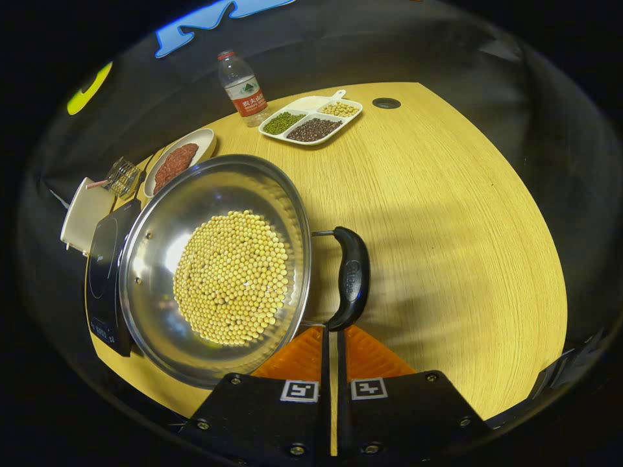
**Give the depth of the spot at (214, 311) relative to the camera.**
I'd estimate 20.5 cm.

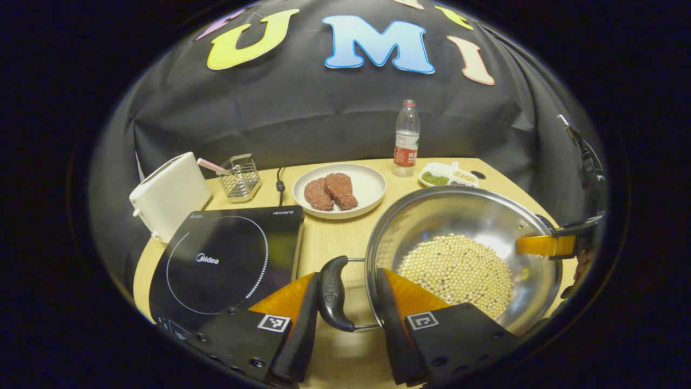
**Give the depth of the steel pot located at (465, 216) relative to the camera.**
I'd estimate 22.7 cm.

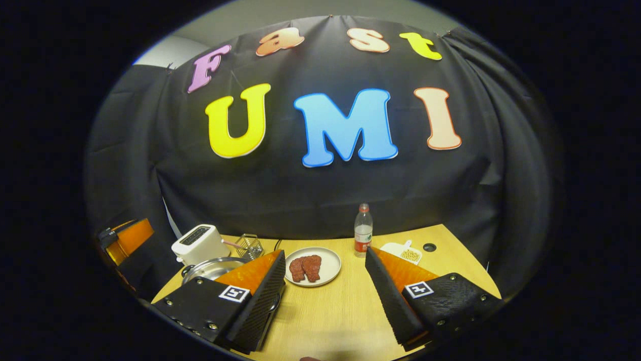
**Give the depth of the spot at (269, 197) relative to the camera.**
I'd estimate 62.8 cm.

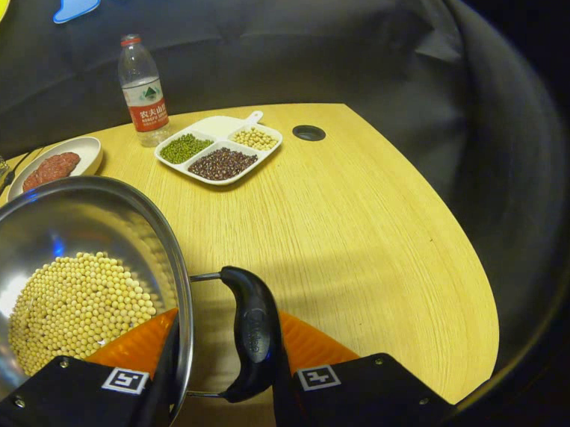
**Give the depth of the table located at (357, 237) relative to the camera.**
I'd estimate 24.0 cm.

